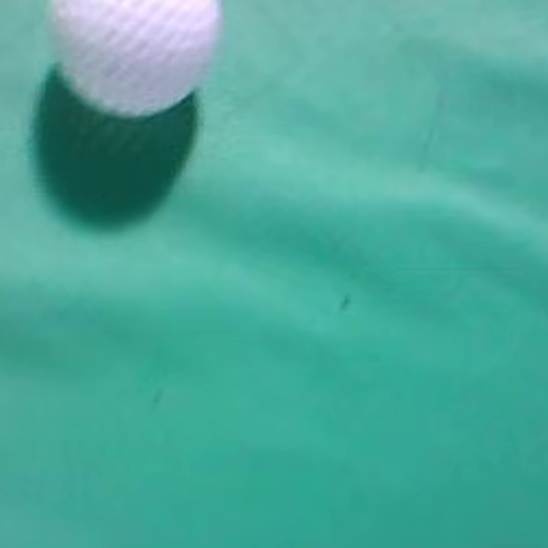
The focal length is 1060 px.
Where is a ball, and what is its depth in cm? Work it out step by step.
Location: (137, 3)
Endpoints: (50, 23), (219, 23)
Apparent span = 219 - 50 = 169 px
Physical span ≈ 3.8 cm
Distance = focal length · physical span / apparent span = 1060 · 3.8 / 169 = 23.8 cm
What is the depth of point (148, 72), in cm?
23.8
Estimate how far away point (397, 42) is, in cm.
27.7
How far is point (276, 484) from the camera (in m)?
0.259
